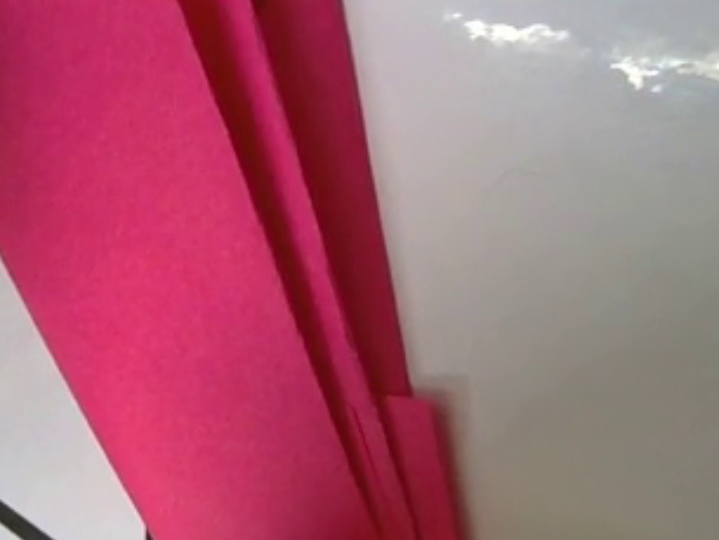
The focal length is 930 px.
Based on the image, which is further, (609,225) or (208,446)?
(208,446)

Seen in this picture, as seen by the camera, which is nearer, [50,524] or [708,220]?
[708,220]

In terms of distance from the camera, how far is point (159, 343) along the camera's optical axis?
88 millimetres

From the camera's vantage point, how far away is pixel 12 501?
12.5 cm

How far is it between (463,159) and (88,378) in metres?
0.049

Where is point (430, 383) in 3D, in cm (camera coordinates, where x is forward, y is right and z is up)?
(7.6, 0.6, -0.9)

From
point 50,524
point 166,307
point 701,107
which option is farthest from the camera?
point 50,524

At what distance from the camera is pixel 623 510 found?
0.220ft

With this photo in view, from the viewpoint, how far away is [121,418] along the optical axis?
0.312 feet

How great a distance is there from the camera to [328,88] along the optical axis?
7.4 centimetres

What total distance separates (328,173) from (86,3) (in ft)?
0.088

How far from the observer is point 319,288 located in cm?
7.5

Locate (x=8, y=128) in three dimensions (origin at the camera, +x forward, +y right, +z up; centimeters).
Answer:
(9.1, -3.5, 1.4)

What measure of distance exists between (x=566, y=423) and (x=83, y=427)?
0.064 meters

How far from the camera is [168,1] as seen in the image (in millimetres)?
75

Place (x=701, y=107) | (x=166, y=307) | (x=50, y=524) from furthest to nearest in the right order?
(x=50, y=524), (x=166, y=307), (x=701, y=107)

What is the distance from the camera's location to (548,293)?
0.068 meters

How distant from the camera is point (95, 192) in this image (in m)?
0.087

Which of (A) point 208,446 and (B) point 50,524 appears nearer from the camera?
(A) point 208,446

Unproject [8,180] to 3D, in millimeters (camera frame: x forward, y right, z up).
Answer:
(94, -36, 9)

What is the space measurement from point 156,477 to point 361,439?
2.7cm
